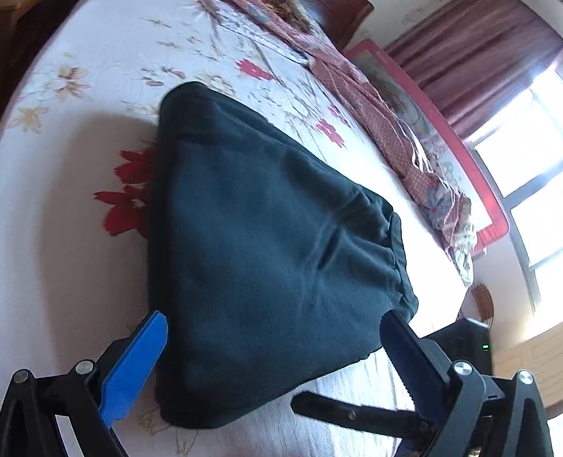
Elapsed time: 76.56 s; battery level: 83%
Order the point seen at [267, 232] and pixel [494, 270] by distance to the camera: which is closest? point seen at [267, 232]
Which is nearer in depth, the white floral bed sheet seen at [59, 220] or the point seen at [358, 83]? white floral bed sheet
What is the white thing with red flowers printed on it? A floral bed sheet
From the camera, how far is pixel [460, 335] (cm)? 17.8
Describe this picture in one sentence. A dark, folded piece of clothing lies on a white sheet with red and tan flowers, with a gripper's blue-padded fingers in front of it and a window and curtain in the background.
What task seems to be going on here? Folding clothes
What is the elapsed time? The elapsed time is 76.56 s.
